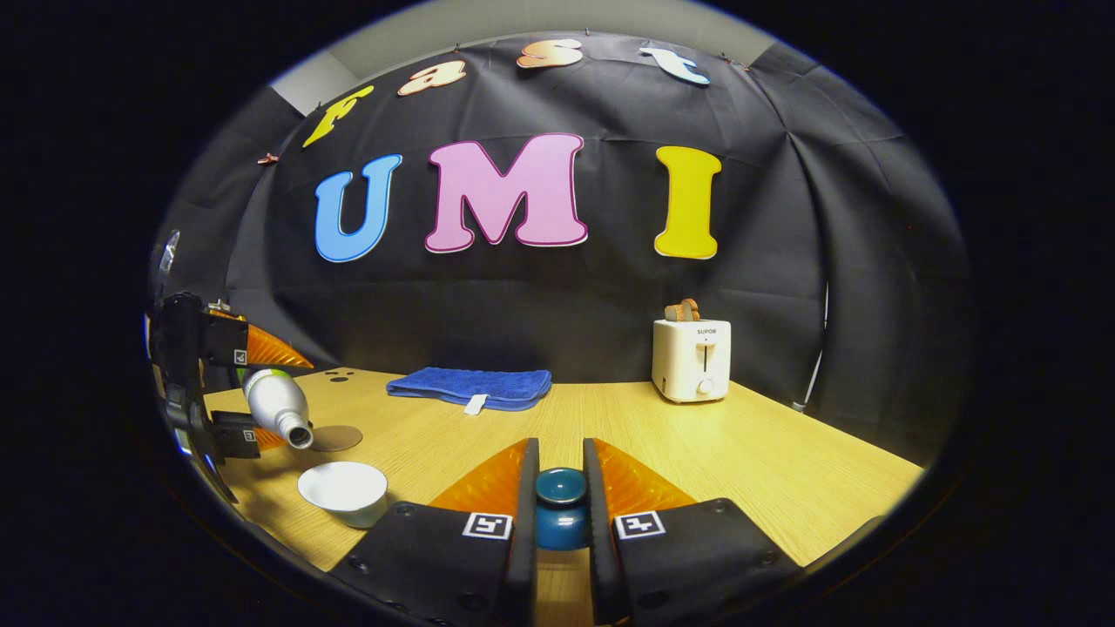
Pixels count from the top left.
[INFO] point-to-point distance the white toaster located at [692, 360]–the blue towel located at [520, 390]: 34.5 centimetres
